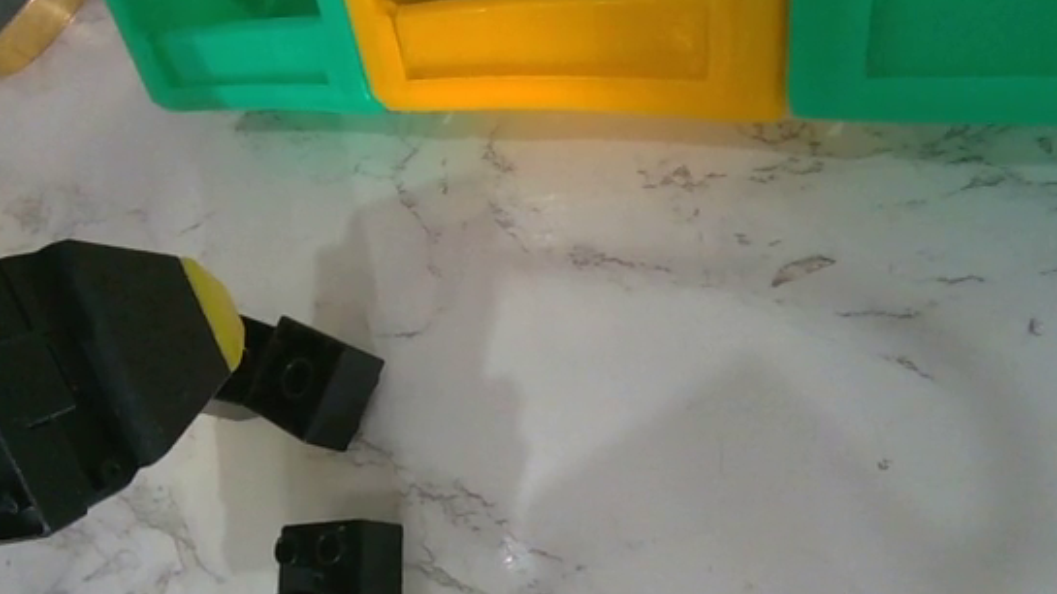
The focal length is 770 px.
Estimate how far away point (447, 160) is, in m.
0.25
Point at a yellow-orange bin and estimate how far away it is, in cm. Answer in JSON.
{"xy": [557, 43], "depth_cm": 18.7}
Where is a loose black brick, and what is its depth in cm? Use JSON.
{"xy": [338, 579], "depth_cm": 20.9}
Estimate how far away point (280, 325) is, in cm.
23.9
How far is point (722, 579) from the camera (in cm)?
17.7
